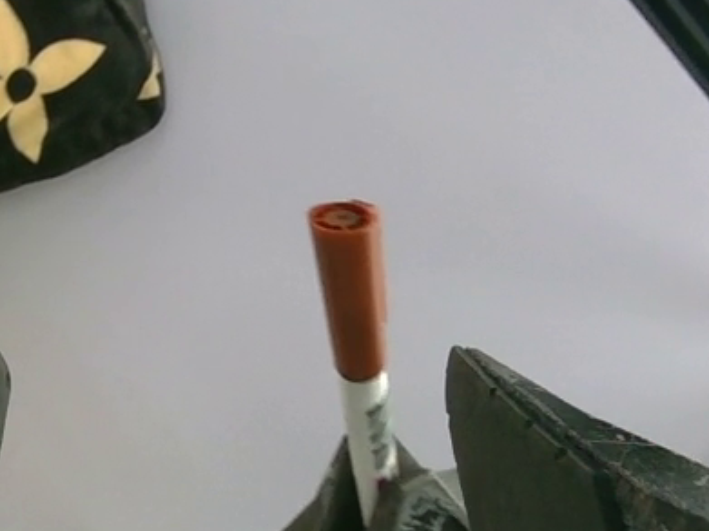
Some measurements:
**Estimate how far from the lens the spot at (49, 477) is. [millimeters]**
Approx. 790 millimeters.

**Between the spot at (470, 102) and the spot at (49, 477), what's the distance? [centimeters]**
Approx. 59.6 centimeters.

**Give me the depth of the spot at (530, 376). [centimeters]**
Approx. 85.3 centimeters.

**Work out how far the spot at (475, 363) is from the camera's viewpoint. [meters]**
Approx. 0.142 meters.

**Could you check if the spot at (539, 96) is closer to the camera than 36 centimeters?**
No.

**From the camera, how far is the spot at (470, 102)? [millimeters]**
Approx. 852 millimeters.

